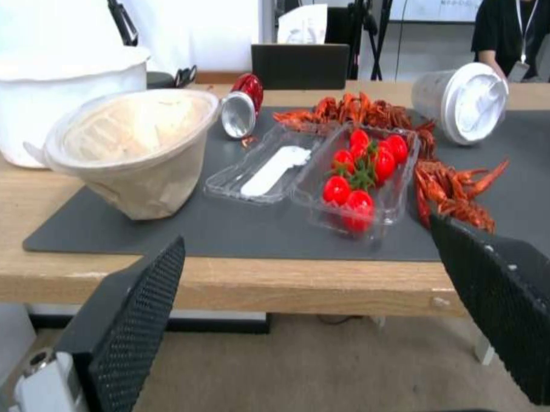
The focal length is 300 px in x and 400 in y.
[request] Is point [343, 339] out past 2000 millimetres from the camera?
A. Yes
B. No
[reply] B. No
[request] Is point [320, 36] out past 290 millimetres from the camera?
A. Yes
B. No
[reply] A. Yes
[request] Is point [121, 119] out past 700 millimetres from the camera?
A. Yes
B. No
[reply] B. No
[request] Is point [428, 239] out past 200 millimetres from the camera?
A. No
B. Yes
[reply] B. Yes
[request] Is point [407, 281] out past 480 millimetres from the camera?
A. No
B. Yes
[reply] A. No
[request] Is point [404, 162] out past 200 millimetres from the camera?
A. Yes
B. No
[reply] A. Yes
